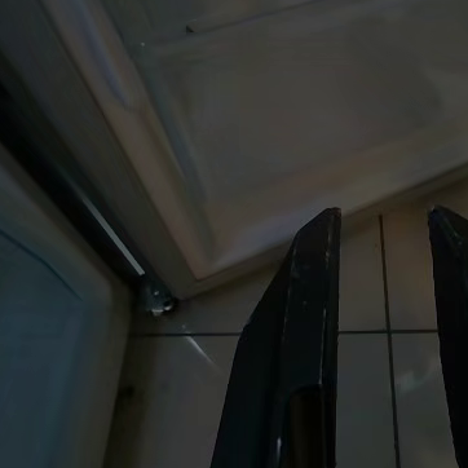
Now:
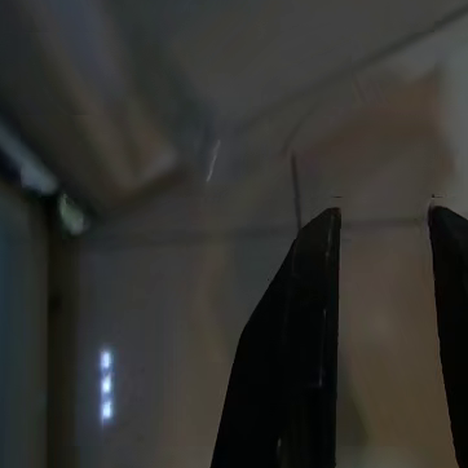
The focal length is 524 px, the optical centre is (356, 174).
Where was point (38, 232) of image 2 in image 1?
[121, 313]
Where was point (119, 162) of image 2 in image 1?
[189, 231]
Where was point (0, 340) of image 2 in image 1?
[56, 410]
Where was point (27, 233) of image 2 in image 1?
[108, 310]
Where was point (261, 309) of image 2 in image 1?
on the gripper
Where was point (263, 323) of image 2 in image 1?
on the gripper
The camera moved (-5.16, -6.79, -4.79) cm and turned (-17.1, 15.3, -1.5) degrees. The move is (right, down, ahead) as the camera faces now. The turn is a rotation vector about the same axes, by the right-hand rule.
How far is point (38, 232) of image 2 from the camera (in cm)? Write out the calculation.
Match in image 1: (121, 313)
Lens distortion: small
Corrected for the turn = (121, 313) rotated by (17.1, -15.3, 1.5) degrees = (-65, 154)
Parallax in x = -65 - 38 = -103 px
Pixels from centre = -65 - 356 = -421 px
Depth = (focal length * move right - pixels from centre * move ahead) / parallax = (524 * (-5.16) - (-421) * (-4.79)) / (-103) = (-2703.84 - 2016.59) / (-103) = -4720.43 / (-103) = 45.8 cm
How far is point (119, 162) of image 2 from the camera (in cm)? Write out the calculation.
Match in image 1: (189, 231)
Lens distortion: small
Corrected for the turn = (189, 231) rotated by (17.1, -15.3, 1.5) degrees = (12, 62)
Parallax in x = 12 - 119 = -107 px
Pixels from centre = 12 - 356 = -344 px
Depth = (focal length * move right - pixels from centre * move ahead) / parallax = (524 * (-5.16) - (-344) * (-4.79)) / (-107) = (-2703.84 - 1647.76) / (-107) = -4351.6 / (-107) = 40.7 cm
